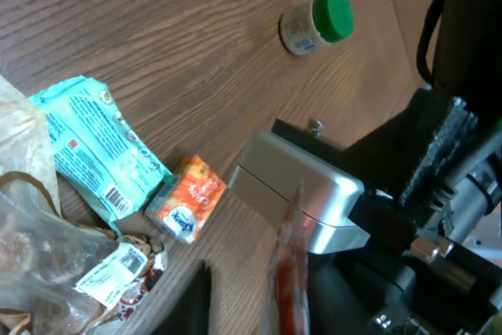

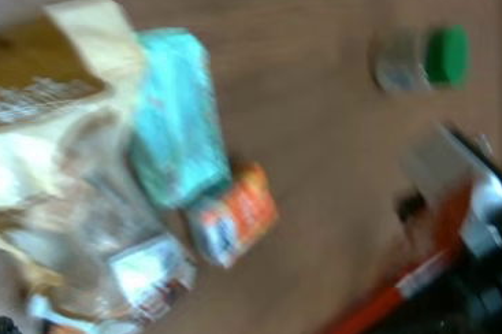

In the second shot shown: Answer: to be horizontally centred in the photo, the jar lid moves left.
